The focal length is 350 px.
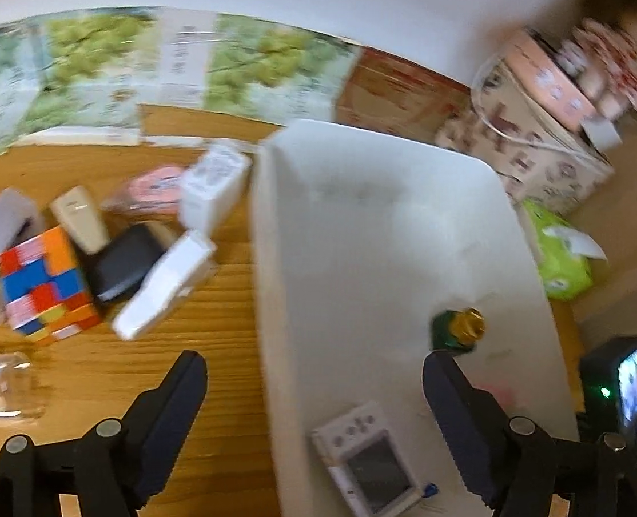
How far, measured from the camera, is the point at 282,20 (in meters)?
0.298

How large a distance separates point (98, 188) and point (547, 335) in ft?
1.388

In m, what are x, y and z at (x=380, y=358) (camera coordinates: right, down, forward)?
(0.053, 0.084, 0.286)

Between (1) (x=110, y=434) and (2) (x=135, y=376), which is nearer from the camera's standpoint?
(1) (x=110, y=434)

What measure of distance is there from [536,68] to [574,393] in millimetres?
410

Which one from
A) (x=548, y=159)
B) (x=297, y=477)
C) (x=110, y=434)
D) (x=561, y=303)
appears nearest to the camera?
(x=110, y=434)

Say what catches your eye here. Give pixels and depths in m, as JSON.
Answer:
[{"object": "desk", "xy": [233, 377], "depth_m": 0.239}, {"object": "cube", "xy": [45, 285], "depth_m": 0.167}]

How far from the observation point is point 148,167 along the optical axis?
294mm

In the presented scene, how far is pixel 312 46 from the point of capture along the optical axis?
1.083 ft

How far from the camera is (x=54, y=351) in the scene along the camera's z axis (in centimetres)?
19.6

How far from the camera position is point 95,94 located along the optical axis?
30.8cm

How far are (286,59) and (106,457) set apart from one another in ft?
1.276

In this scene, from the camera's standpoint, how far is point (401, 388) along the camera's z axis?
27.9cm

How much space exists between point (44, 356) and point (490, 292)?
1.324 ft

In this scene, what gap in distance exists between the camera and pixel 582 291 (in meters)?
0.409

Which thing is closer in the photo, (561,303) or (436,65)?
(436,65)

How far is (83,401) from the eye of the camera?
0.190m

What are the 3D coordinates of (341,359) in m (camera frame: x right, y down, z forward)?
(0.019, 0.080, 0.273)
